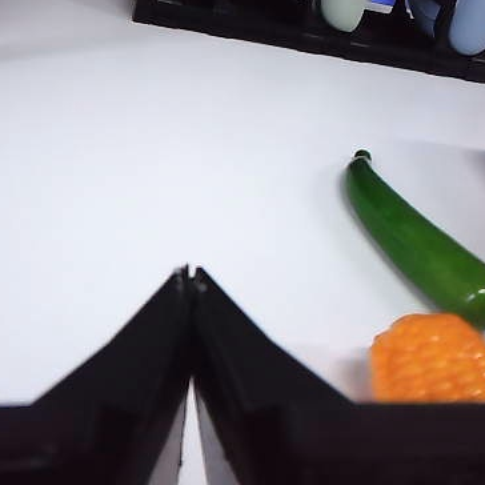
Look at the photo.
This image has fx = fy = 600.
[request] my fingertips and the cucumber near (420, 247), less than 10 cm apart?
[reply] Nope.
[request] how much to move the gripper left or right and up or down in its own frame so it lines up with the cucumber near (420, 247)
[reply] Move 121 mm right and 80 mm down.
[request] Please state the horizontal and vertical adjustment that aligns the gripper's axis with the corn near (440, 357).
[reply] You'd move 89 mm right and 68 mm down.
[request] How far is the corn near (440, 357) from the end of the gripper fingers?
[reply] That's about 129 mm.
